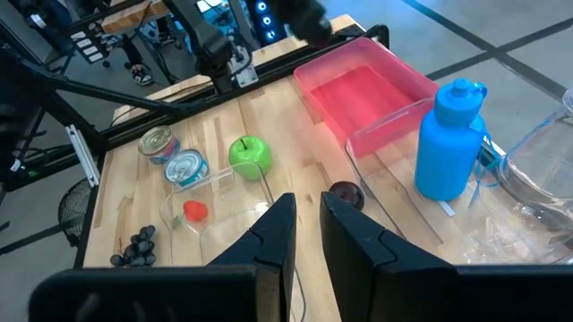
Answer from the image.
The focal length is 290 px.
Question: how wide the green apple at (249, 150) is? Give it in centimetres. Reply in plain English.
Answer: The true width of the green apple at (249, 150) is 8.1 centimetres.

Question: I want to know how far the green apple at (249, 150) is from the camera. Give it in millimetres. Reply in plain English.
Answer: Looking through the camera, the green apple at (249, 150) is about 529 millimetres away.

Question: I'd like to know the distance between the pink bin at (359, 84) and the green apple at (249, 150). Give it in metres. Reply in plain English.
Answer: distance from the pink bin at (359, 84) to the green apple at (249, 150) is roughly 0.307 metres

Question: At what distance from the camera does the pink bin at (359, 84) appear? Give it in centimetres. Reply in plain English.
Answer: The pink bin at (359, 84) sits 65.9 centimetres from the camera.

